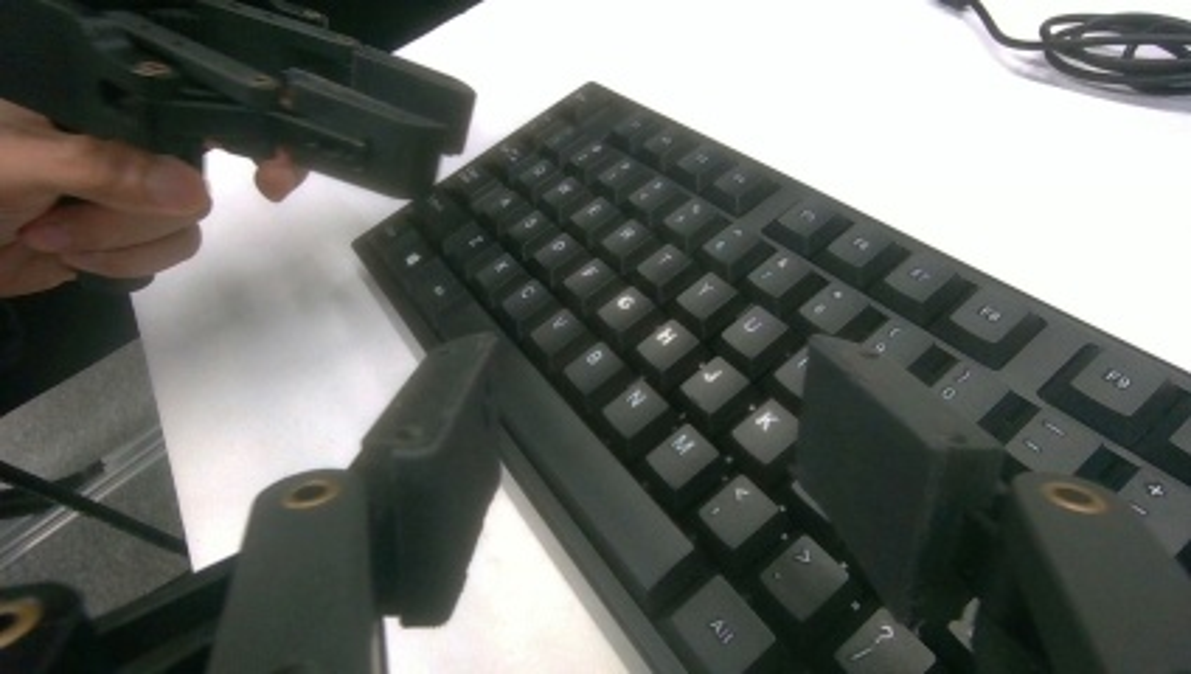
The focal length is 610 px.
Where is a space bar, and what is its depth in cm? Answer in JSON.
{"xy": [647, 551], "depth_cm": 13.7}
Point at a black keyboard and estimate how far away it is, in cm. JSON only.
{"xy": [619, 245], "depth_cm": 19.7}
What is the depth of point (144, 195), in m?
0.184
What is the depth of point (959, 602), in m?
0.071
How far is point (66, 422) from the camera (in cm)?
127.4
